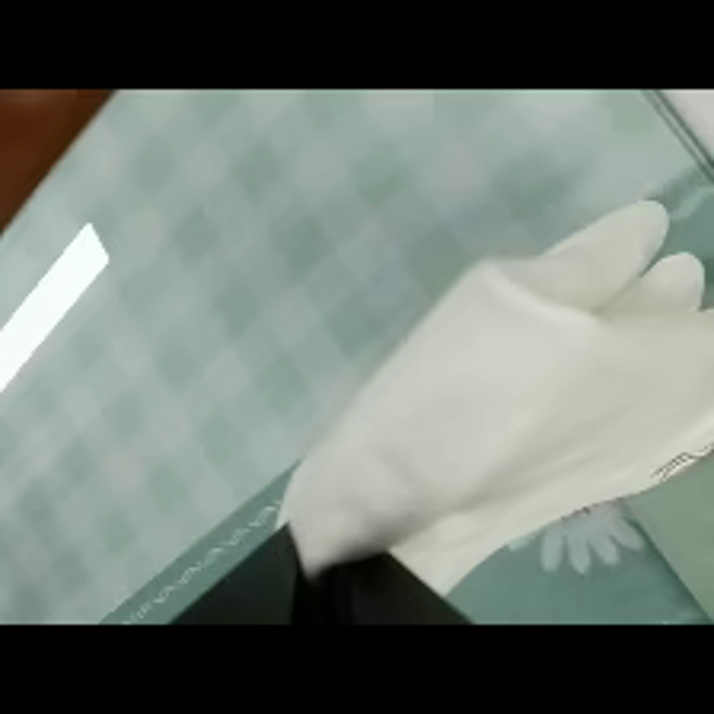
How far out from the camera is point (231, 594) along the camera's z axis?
14.3cm

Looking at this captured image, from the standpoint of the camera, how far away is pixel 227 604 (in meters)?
0.138

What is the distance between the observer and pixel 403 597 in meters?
0.143
